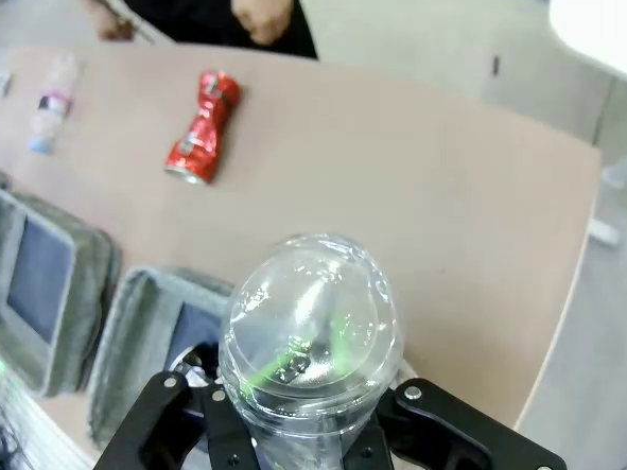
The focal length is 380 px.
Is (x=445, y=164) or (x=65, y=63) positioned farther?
(x=65, y=63)

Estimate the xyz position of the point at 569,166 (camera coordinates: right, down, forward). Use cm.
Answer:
(26.9, -7.4, 34.1)

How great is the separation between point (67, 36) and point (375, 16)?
8.314 feet

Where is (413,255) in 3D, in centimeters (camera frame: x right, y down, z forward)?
(9.8, 2.0, 37.2)

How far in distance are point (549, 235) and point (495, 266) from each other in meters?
0.065

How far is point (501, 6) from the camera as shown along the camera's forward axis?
137.4 centimetres

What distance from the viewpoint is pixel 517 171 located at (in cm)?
35.9

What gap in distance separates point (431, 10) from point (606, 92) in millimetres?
838

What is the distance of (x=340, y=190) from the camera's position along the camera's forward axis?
0.416m

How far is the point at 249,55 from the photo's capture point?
52.1cm

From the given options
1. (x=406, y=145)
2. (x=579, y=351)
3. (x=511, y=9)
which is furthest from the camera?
(x=511, y=9)

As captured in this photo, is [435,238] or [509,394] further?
[435,238]

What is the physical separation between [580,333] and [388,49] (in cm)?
131.3

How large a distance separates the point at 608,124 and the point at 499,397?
1375 mm

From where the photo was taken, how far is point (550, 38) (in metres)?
1.274

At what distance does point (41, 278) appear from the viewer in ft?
1.776

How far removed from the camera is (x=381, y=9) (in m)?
1.560

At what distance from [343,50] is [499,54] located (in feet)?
2.193

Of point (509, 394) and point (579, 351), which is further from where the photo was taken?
point (579, 351)

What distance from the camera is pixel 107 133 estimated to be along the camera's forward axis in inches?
23.17

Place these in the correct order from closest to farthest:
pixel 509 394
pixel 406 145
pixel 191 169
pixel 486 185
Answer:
pixel 509 394 → pixel 486 185 → pixel 406 145 → pixel 191 169

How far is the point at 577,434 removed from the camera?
35.72 inches

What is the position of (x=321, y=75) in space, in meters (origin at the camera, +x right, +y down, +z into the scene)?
(0.011, -0.204, 0.468)
